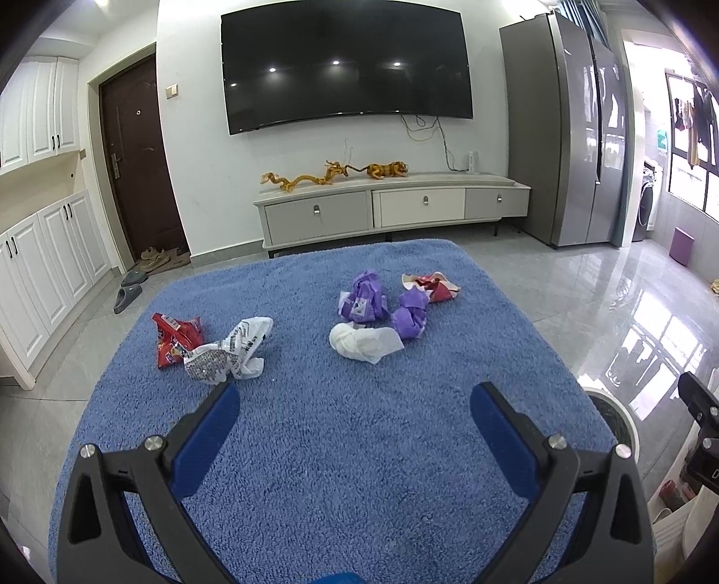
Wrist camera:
[request] Guess how far the white printed wrapper seen at 229,357 is from the lens. Answer in cm. Format: JSON
[reply] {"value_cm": 23.2}
[request] how about the spot at pixel 282,193, is it farther than 80 centimetres from the camera
Format: JSON
[reply] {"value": true}
[request] What depth would a depth sensor at the camera report for the blue towel-covered table seen at 342,449, in cm? Format: JSON
[reply] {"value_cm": 19.4}
[request] Could you tell me how far apart the white tissue wad seen at 362,342 and the TV cabinet seen at 391,207 really are, in cm? Format: JSON
[reply] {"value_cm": 137.8}
[request] The TV cabinet seen at 391,207 or the red-and-pink wrapper seen at 434,285, which one's closer? Format: JSON
[reply] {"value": "red-and-pink wrapper"}
[request] From this vantage point, how far off is the spot at pixel 565,356, in cm? Format: JSON
[reply] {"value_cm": 79.1}
[request] Compute the depth of the white tissue wad seen at 362,342 in camera coordinates. Answer in cm. Format: JSON
[reply] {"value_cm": 25.3}
